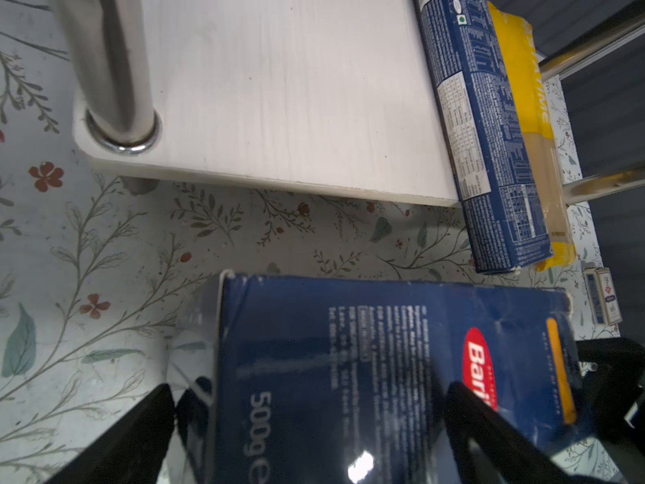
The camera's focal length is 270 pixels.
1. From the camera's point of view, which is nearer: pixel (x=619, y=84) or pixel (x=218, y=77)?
Should be pixel (x=218, y=77).
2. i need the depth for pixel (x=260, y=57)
17.0 cm, roughly.
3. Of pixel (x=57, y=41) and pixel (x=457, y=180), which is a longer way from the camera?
It's pixel (x=457, y=180).
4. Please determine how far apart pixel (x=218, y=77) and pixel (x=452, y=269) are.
It's about 30.1 cm.
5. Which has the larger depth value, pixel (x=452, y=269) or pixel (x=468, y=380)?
Pixel (x=452, y=269) is deeper.
